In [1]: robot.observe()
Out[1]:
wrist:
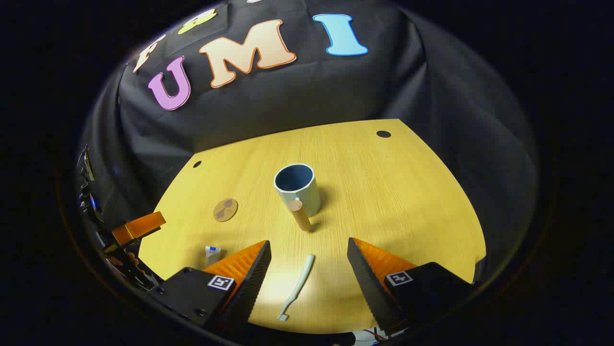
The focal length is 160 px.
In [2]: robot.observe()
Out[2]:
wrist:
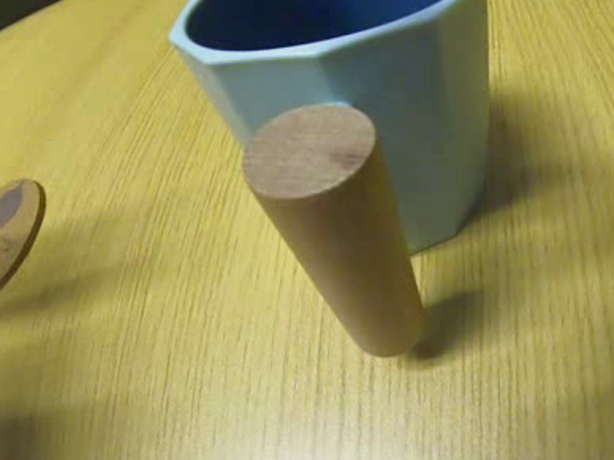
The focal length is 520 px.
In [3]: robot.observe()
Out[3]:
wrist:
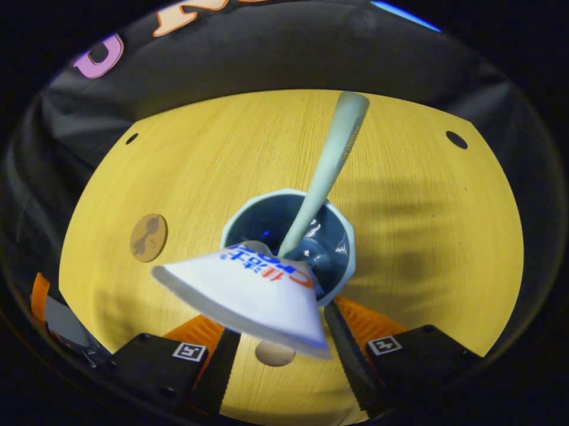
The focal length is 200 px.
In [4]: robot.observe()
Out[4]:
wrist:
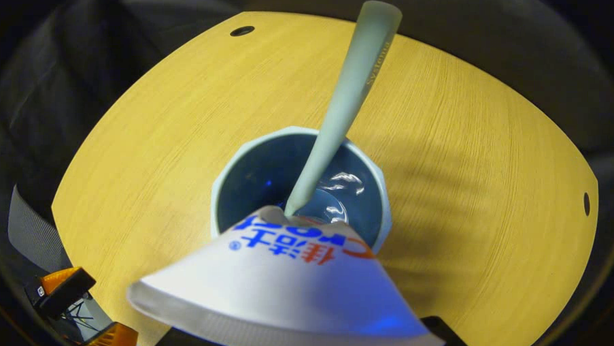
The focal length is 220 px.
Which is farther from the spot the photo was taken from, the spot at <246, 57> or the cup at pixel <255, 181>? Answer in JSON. {"estimate": "spot at <246, 57>"}
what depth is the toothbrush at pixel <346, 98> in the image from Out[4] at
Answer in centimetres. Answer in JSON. {"estimate_cm": 6.9}
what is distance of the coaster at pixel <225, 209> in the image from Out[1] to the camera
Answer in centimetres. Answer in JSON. {"estimate_cm": 36.7}
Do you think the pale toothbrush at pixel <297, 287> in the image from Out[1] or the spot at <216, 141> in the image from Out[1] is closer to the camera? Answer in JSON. {"estimate": "pale toothbrush at pixel <297, 287> in the image from Out[1]"}
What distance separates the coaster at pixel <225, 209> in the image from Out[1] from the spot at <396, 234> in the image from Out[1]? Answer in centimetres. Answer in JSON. {"estimate_cm": 41.1}
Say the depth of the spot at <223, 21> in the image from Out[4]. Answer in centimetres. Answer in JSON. {"estimate_cm": 41.9}
